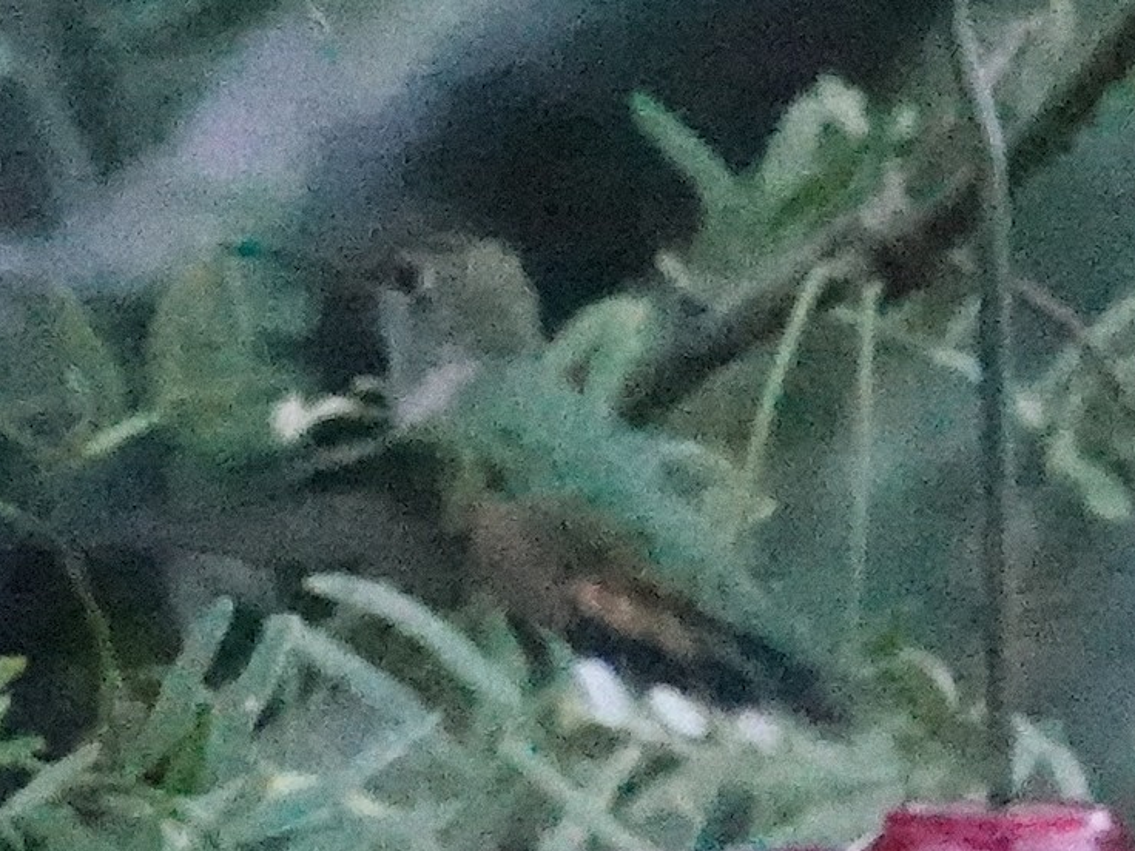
So how long's the plant stem at pixel <862, 450>?
A. 4.3 cm
B. 6.2 cm
C. 8.8 cm
B
From the image, estimate how long the green leaf at pixel <423, 634> really is.
A. 2.1 cm
B. 4.0 cm
B
Please tell me the depth of the plant stem at pixel <862, 450> as seen from the camera.
A. 179.5 cm
B. 299.5 cm
C. 107.6 cm
D. 64.5 cm
D
